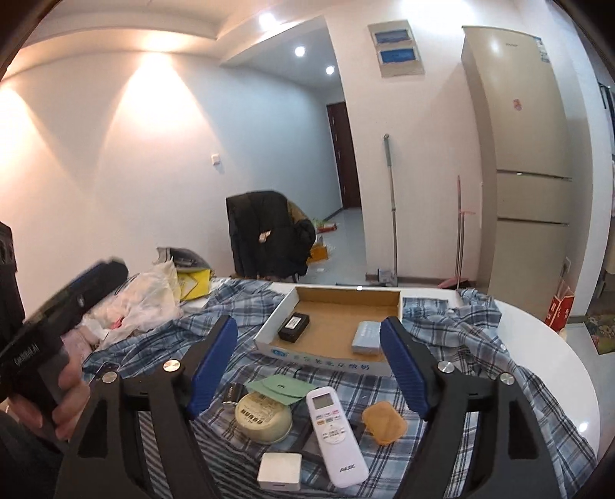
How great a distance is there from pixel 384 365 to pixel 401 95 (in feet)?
5.540

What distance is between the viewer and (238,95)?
82.57 inches

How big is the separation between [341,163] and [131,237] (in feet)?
12.698

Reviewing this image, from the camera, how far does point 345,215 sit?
4.123 metres

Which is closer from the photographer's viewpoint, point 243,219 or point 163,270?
point 163,270

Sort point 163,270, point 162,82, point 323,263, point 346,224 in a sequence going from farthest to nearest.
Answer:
point 346,224, point 323,263, point 162,82, point 163,270

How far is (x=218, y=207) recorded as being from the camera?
6.853 ft

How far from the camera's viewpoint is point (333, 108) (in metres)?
3.865

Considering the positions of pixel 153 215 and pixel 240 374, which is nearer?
pixel 240 374

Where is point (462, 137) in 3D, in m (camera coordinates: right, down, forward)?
(1.040, -0.789, 1.173)

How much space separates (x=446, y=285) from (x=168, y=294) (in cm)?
159.2

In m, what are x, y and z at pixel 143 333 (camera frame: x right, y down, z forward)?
(-0.382, 0.181, 0.435)

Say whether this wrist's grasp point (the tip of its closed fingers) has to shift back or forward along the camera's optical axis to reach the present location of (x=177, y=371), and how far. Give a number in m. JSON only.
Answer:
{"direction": "back", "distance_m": 0.053}

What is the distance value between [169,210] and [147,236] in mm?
282

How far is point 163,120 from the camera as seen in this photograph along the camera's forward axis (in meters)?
1.429

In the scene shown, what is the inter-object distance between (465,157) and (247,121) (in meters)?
2.194

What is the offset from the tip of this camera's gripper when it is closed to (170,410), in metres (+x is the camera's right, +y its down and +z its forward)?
(-0.047, 0.015, -0.073)

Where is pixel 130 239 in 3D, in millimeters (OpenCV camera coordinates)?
(-1255, -121, 1345)

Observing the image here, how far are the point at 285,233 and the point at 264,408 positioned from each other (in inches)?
55.98

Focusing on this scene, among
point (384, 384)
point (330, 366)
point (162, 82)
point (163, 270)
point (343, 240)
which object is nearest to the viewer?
point (384, 384)

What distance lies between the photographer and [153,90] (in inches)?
49.73

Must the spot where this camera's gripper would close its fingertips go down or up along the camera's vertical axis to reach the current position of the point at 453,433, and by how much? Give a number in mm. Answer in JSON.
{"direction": "down", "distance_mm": 18}

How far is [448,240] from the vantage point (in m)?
1.499

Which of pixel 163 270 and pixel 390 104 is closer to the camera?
pixel 163 270

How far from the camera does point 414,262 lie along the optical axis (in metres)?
1.705

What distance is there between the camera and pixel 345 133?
3.969 metres

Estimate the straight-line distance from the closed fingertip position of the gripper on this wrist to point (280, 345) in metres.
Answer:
0.321
